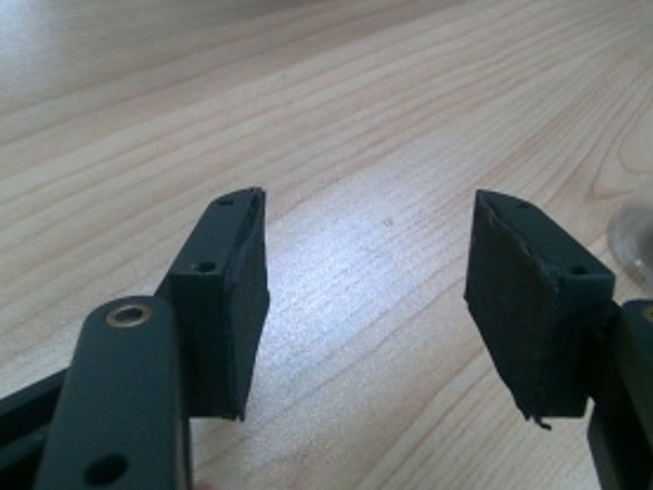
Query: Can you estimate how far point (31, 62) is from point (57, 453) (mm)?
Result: ~156 mm
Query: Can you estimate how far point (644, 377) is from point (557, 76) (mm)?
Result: ~203 mm
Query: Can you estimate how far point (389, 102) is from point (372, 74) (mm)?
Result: ~17 mm
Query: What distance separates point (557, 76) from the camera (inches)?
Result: I'd estimate 9.1 in.
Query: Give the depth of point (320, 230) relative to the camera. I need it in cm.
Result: Its depth is about 15.3 cm.
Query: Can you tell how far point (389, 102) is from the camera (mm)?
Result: 194 mm or so.
